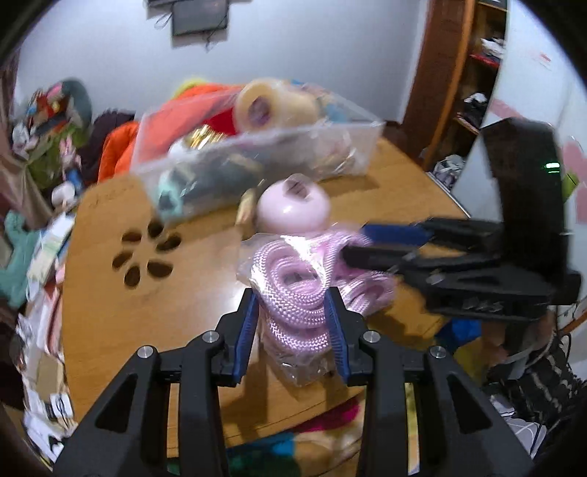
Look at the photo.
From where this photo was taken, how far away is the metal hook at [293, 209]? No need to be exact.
roughly 17 centimeters
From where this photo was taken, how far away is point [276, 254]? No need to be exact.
roughly 13 centimeters
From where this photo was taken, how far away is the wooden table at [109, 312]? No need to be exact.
roughly 14 centimeters
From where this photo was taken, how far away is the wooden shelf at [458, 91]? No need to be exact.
roughly 91 centimeters
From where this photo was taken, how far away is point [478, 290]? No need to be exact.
roughly 8 centimeters
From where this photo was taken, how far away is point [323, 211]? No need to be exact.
roughly 18 centimeters
